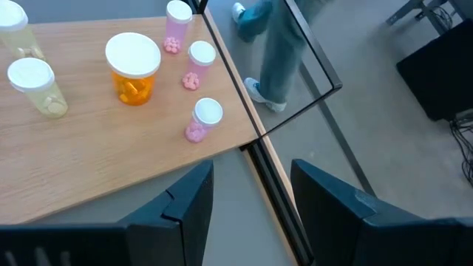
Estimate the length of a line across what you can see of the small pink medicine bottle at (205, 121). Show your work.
Actual size ≈ 2.2 cm
Endpoints: (192, 115), (214, 126)
Size in the image = √((214 - 192)² + (126 - 115)²) = 25 px
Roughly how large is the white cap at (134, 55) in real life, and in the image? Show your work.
Actual size ≈ 4.4 cm
Endpoints: (106, 55), (160, 55)
Size in the image = 160 - 106 = 54 px
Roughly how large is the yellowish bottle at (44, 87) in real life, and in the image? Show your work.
Actual size ≈ 6.0 cm
Endpoints: (15, 61), (67, 108)
Size in the image = √((67 - 15)² + (108 - 61)²) = 70 px
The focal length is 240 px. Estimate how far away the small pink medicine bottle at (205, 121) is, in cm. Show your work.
Depth = focal length · actual size / size in the image = 240 · 2.2 / 25 = 21.1 cm
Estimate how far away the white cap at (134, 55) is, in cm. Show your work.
Depth = focal length · actual size / size in the image = 240 · 4.4 / 54 = 19.6 cm
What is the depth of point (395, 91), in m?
2.06
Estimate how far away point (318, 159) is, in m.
1.50
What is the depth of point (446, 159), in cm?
195.1
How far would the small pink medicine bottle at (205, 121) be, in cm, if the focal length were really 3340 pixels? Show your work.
Depth = focal length · actual size / size in the image = 3340 · 2.2 / 25 = 293.9 cm
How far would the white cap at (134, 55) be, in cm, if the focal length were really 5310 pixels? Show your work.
Depth = focal length · actual size / size in the image = 5310 · 4.4 / 54 = 432.7 cm
